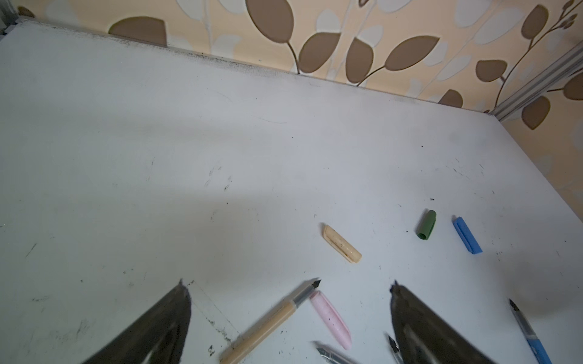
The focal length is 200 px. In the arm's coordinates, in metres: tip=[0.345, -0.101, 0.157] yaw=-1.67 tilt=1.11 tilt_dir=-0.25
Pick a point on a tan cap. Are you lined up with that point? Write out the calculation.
Tan cap: at (342, 243)
Spot straight below the gripper: (249, 320)
Offset right in the image ≈ 0.110 m
Offset up in the image ≈ 0.079 m
Image right, in the arm's axes = (cos(yaw), sin(yaw)) = (cos(-1.67), sin(-1.67)) = (-0.099, -0.995)
Image up, in the arm's axes = (-sin(yaw), cos(yaw)) = (0.995, -0.099)
Move = offset right × image right + offset up × image up = 0.110 × (-0.099, -0.995) + 0.079 × (0.995, -0.099) = (0.068, -0.117) m
Target = tip + move = (0.345, -0.101) + (0.068, -0.117) = (0.413, -0.218) m
Distance to move = √(0.068² + (-0.117)²) = 0.135 m
Lined up (within 0.02 m)? 0.135 ≥ 0.02, so no
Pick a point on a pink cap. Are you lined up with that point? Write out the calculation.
Pink cap: at (330, 319)
Spot straight below the gripper: (249, 320)
Offset right in the image ≈ 0.086 m
Offset up in the image ≈ 0.002 m
Image right, in the arm's axes = (cos(yaw), sin(yaw)) = (cos(-1.67), sin(-1.67)) = (-0.099, -0.995)
Image up, in the arm's axes = (-sin(yaw), cos(yaw)) = (0.995, -0.099)
Move = offset right × image right + offset up × image up = 0.086 × (-0.099, -0.995) + 0.002 × (0.995, -0.099) = (-0.007, -0.086) m
Target = tip + move = (0.345, -0.101) + (-0.007, -0.086) = (0.338, -0.187) m
Distance to move = √((-0.007)² + (-0.086)²) = 0.086 m
Lined up (within 0.02 m)? 0.086 ≥ 0.02, so no
